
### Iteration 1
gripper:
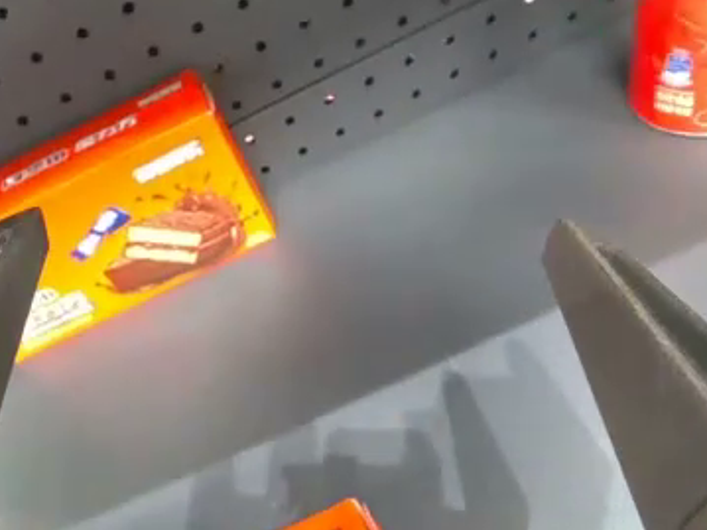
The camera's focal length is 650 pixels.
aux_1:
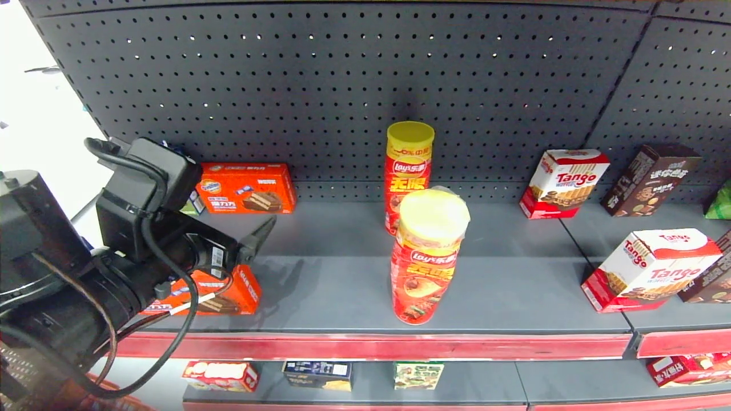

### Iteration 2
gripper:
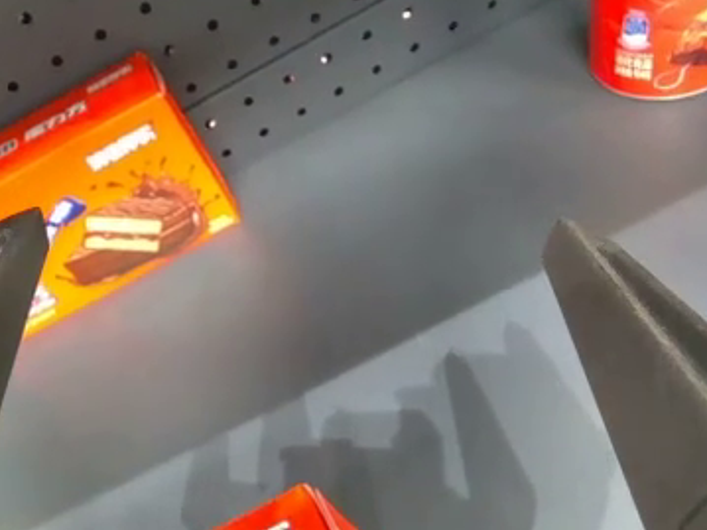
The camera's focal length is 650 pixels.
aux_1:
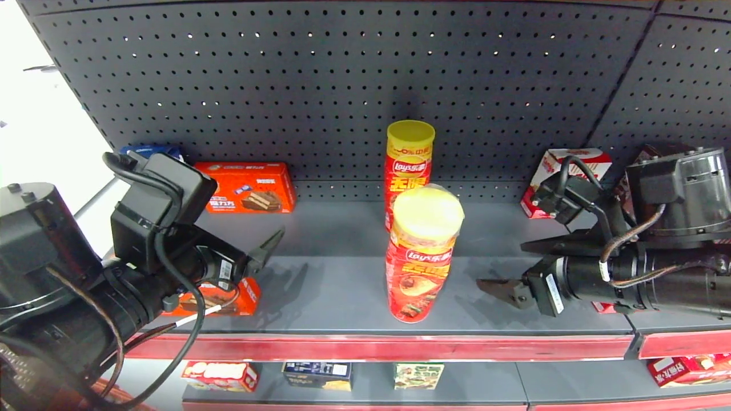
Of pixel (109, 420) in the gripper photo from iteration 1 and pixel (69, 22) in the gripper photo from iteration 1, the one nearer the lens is pixel (69, 22) in the gripper photo from iteration 1.
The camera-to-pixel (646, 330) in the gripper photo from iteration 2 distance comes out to four inches.
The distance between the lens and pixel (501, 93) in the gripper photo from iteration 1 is sixteen inches.
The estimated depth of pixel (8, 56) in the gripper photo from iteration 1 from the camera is eleven inches.
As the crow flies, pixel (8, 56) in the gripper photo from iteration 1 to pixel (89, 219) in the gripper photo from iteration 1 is three inches.
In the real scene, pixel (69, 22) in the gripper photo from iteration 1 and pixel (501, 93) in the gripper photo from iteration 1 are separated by ten inches, point to point.
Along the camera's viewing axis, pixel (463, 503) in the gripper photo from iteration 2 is ten inches out.
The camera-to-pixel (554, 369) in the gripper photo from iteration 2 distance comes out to eleven inches.
